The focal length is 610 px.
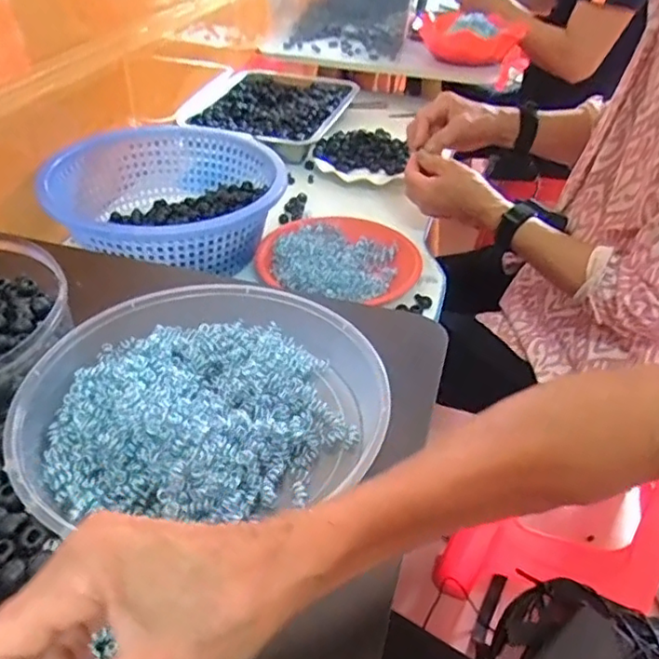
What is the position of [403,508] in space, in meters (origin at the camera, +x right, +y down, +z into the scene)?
(0.032, 0.079, 0.268)

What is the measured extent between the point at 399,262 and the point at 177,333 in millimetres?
359

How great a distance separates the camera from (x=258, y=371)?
43.3cm

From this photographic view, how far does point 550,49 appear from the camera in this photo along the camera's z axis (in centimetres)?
132.5

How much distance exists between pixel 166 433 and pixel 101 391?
7.1cm

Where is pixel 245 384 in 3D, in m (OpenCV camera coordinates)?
(-0.058, 0.038, 0.424)

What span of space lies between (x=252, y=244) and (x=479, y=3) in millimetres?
1138

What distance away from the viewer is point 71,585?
0.717 feet

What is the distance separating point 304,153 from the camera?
100.3cm

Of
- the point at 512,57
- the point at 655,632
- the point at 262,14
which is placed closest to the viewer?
the point at 655,632

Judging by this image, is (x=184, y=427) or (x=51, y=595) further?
(x=184, y=427)

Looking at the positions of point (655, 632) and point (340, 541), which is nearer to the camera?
point (340, 541)

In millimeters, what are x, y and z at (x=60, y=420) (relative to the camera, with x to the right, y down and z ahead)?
(-179, 60, 405)

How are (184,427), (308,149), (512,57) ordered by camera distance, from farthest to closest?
(512,57)
(308,149)
(184,427)

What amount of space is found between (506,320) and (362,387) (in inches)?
17.45

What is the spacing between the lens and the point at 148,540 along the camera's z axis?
229mm

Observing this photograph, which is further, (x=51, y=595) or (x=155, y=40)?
(x=155, y=40)

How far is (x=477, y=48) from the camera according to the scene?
48.50 inches

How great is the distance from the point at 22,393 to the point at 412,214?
61.6 cm

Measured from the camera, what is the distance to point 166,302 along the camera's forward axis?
1.578 feet

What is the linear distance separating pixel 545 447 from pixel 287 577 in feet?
0.447

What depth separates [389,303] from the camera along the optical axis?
2.310 feet

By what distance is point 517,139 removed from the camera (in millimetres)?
873
